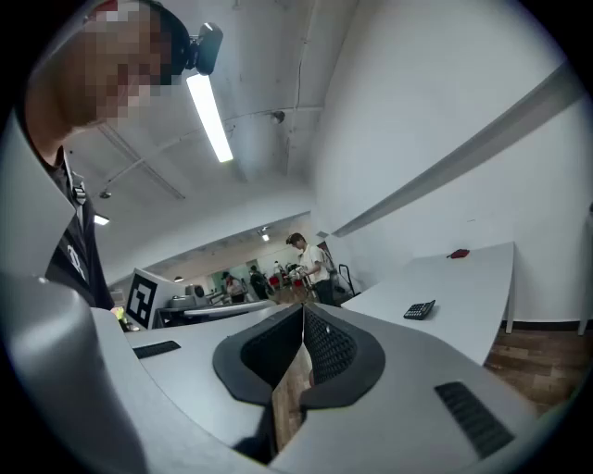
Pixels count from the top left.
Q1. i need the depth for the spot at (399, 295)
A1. About 70 centimetres

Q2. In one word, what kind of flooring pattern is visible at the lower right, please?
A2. Wood

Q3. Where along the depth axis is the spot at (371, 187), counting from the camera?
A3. About 127 centimetres

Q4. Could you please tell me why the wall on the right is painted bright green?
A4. It's actually white, not green.

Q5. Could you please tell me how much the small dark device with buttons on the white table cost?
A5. I'm sorry, but the photo doesn't show what it cost.

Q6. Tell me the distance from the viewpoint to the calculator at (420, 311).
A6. About 44 centimetres

